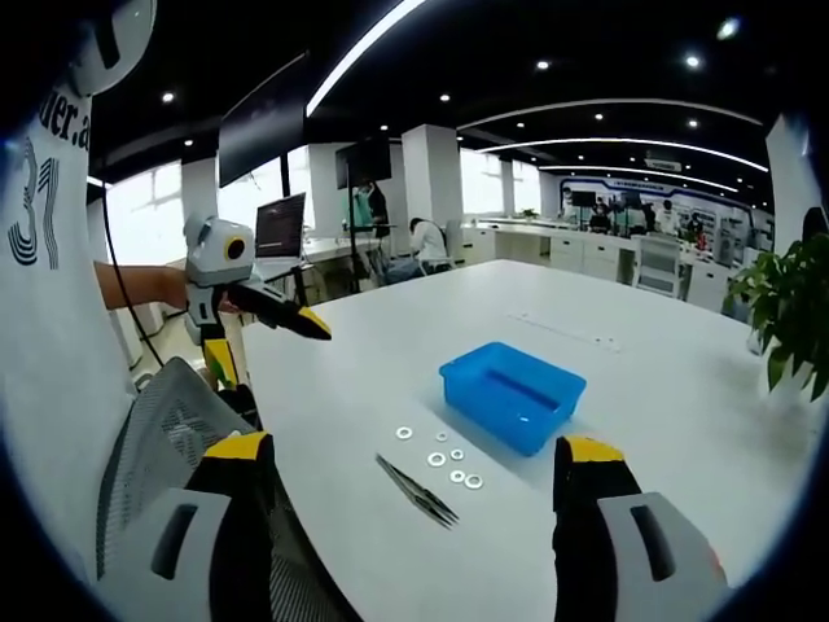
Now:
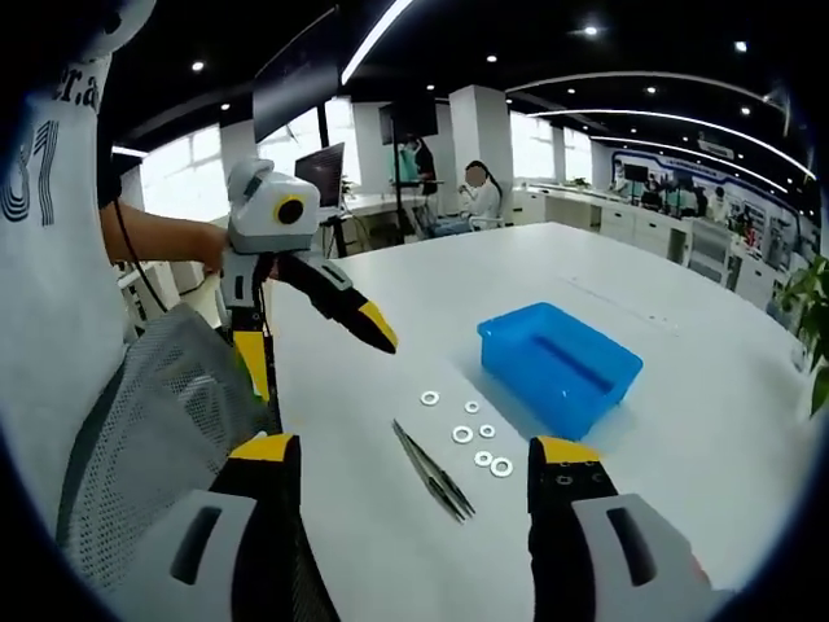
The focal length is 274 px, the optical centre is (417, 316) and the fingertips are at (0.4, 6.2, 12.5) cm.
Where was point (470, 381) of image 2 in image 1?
[437, 416]
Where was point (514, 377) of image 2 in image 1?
[475, 408]
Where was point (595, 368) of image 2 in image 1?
[544, 392]
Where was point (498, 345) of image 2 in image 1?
[457, 383]
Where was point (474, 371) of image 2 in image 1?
[440, 407]
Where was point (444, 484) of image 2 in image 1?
[428, 499]
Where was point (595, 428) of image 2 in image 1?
[548, 442]
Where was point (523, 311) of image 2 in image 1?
[478, 351]
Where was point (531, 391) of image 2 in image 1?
[491, 418]
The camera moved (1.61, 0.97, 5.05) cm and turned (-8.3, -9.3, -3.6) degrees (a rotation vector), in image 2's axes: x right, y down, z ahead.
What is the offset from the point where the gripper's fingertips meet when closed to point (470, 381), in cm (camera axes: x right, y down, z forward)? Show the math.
Same point in image 1: (437, 416)
Lens distortion: small
Without the rotation = (437, 416) rotated by (8.3, 9.3, 3.6) degrees = (476, 377)
Shift in x = 476 − 470 = 6 px, too small to triangulate
Depth ≈ 30.4 cm
Right of the camera ≈ 6.1 cm
Down from the camera ≈ 7.5 cm
From the fingertips = (right, down, depth) − fingertips = (6.1, 7.5, 30.4) − (0.4, 6.2, 12.5) = (5.7, 1.3, 17.9) cm
Would the fingertips close on that exact spot? no
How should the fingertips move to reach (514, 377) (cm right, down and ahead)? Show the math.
Same point in image 1: (475, 408)
Lens distortion: small
Without the rotation = (475, 408) rotated by (8.3, 9.3, 3.6) degrees = (515, 374)
Shift in y = 374 − 377 = -3 px, too small to triangulate
Depth ≈ 26.8 cm
Right of the camera ≈ 10.2 cm
Down from the camera ≈ 6.4 cm
From the fingertips = (right, down, depth) − fingertips = (10.2, 6.4, 26.8) − (0.4, 6.2, 12.5) = (9.8, 0.2, 14.3) cm
Would the fingertips close on that exact spot? no
